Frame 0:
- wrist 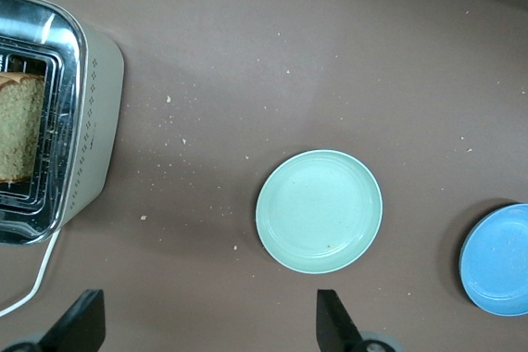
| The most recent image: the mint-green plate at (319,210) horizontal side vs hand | Right. |
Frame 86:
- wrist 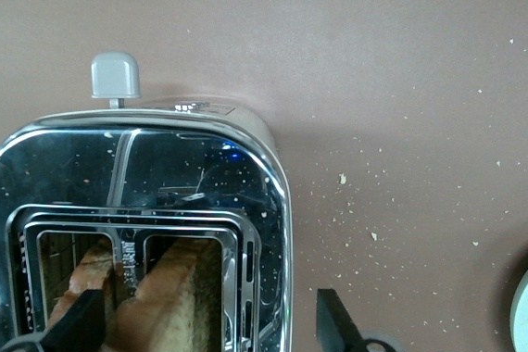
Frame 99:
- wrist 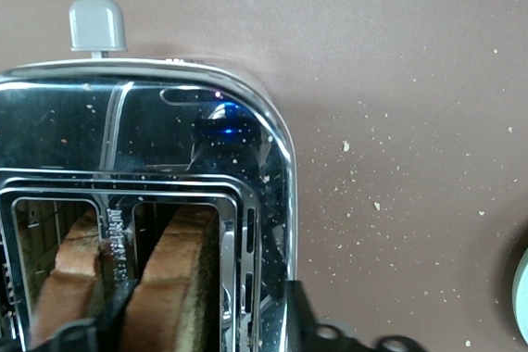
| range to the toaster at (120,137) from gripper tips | 8.2 cm. |
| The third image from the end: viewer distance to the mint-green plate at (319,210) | 56.9 cm. |
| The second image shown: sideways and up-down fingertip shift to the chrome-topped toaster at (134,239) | 3.6 cm to the left, then 2.5 cm up. |
